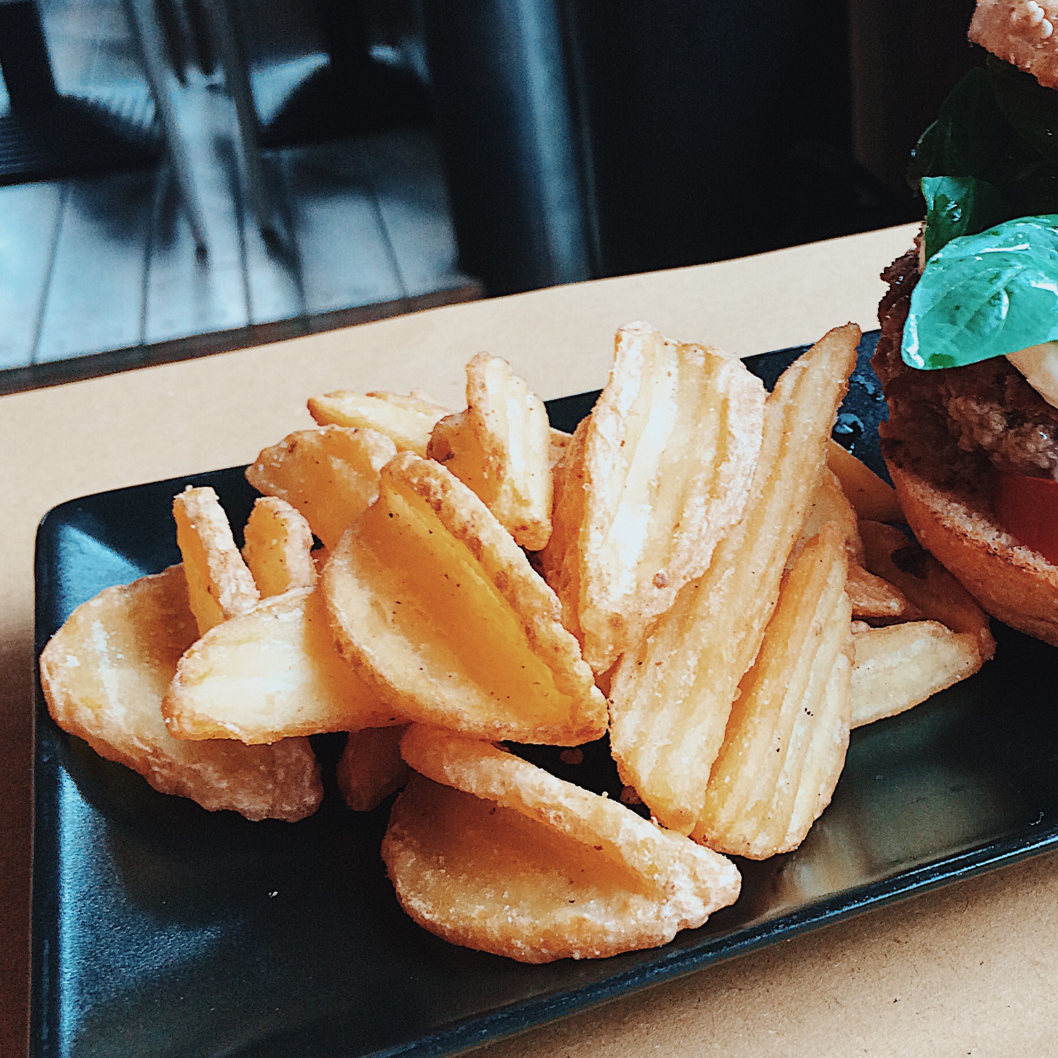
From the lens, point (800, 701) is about 285 millimetres away.
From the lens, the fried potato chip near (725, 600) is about 286 millimetres away.
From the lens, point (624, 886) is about 263 millimetres away.
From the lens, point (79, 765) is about 299 millimetres away.
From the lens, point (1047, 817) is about 288 millimetres away.
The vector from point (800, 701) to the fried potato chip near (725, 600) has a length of 19 millimetres.
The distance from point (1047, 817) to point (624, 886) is 67 millimetres.
